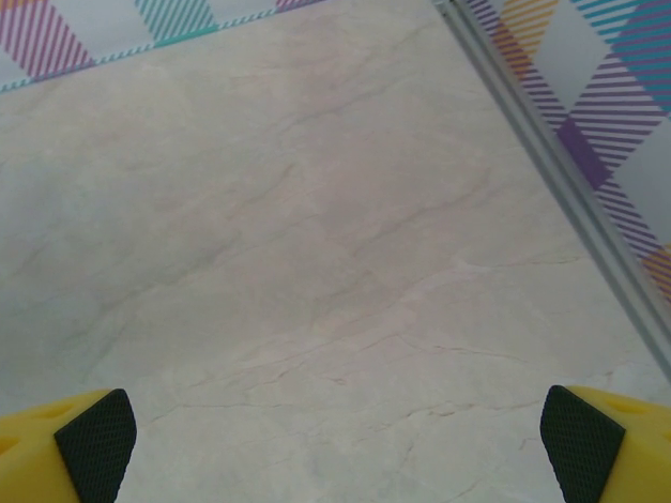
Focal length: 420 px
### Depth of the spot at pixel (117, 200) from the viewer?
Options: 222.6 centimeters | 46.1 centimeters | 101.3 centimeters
46.1 centimeters

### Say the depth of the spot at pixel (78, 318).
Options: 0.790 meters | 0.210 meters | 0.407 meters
0.407 meters

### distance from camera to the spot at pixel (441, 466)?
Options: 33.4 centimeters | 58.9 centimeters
33.4 centimeters

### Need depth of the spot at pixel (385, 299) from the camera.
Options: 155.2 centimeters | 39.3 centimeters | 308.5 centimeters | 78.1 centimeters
39.3 centimeters

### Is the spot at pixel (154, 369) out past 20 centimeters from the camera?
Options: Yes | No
Yes

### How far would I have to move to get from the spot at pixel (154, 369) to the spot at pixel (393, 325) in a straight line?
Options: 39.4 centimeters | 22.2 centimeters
22.2 centimeters

